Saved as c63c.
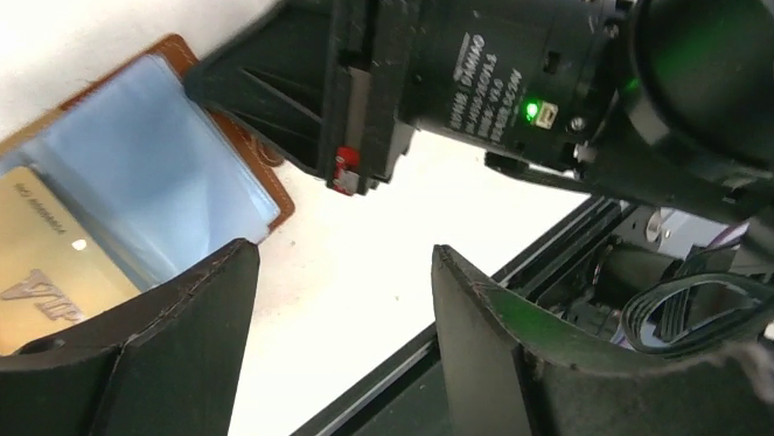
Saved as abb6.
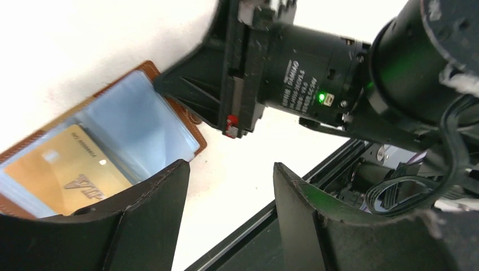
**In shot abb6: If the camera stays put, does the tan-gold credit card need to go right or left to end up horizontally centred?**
right

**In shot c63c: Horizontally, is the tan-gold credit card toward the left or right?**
left

